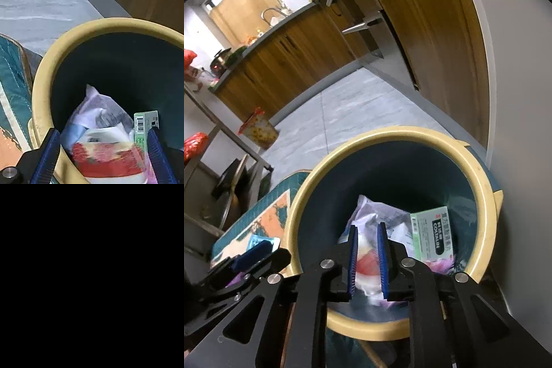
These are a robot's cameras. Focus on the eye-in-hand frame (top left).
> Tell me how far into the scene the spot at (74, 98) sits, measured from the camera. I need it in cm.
roughly 27.6 cm
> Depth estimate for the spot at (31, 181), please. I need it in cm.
roughly 7.5 cm
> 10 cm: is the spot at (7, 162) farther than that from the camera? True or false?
true
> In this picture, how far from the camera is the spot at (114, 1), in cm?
roughly 61.6 cm
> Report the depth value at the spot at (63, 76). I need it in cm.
roughly 22.5 cm
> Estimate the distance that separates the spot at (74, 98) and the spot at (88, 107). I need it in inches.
roughly 1.0 in
